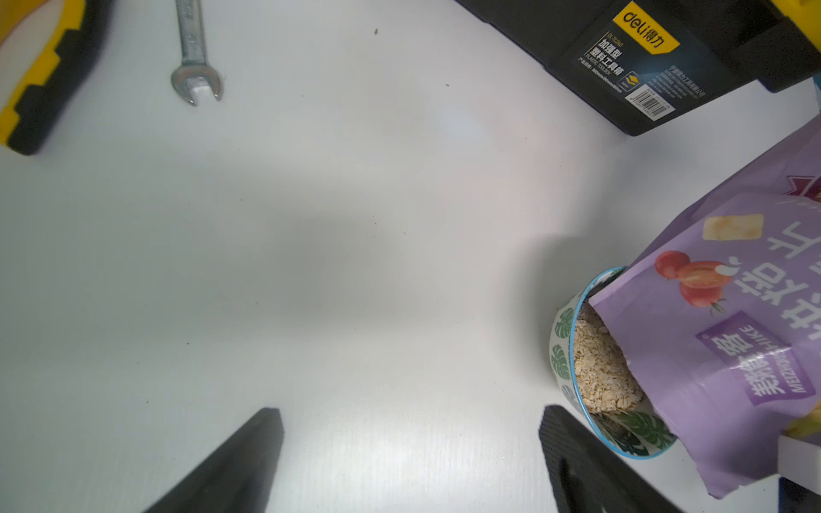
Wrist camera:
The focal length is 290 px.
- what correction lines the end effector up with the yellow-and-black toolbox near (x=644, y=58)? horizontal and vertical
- 8 inches right and 5 inches up
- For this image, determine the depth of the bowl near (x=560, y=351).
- 8 inches
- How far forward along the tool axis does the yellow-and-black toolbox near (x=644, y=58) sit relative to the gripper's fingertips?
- 9 inches
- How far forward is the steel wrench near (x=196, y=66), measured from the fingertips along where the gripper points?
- 6 inches
